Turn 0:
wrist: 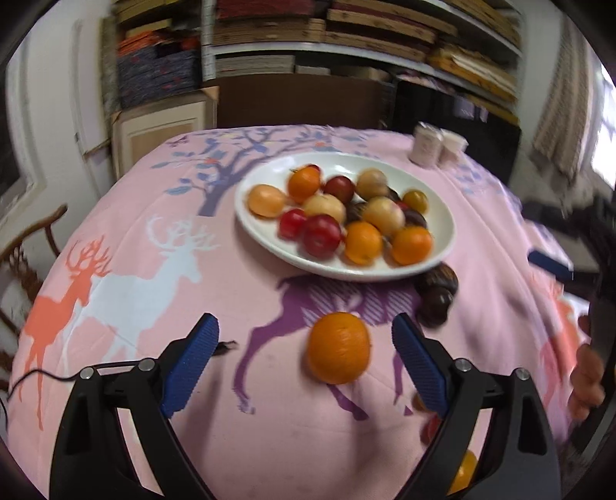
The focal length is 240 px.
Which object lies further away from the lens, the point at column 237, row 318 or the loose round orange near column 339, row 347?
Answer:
The point at column 237, row 318
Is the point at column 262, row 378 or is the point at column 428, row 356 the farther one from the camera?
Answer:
The point at column 262, row 378
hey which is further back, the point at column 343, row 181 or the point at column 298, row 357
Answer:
The point at column 343, row 181
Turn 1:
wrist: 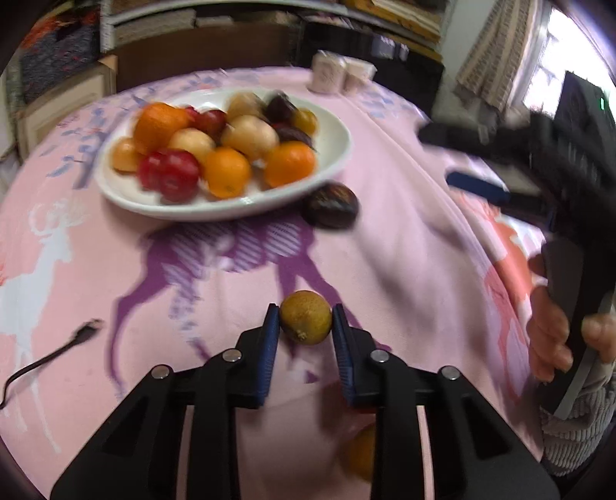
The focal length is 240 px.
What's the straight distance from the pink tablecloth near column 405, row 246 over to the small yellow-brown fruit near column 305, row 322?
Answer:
11.9 cm
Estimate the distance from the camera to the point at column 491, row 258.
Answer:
19.3 cm
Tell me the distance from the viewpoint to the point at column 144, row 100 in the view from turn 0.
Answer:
91.1 cm
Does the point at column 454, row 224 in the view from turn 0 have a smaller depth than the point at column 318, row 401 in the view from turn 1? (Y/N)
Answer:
N
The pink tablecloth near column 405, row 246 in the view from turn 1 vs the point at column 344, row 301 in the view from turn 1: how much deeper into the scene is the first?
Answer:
3.7 cm
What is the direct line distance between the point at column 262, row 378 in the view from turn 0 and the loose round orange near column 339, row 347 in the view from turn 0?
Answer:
6.2 cm
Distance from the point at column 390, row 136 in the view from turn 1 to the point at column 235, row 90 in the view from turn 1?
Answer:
24.0 cm
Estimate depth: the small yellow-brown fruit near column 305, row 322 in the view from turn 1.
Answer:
11.0 cm
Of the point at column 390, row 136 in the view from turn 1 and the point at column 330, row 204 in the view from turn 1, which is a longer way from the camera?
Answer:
The point at column 390, row 136 in the view from turn 1
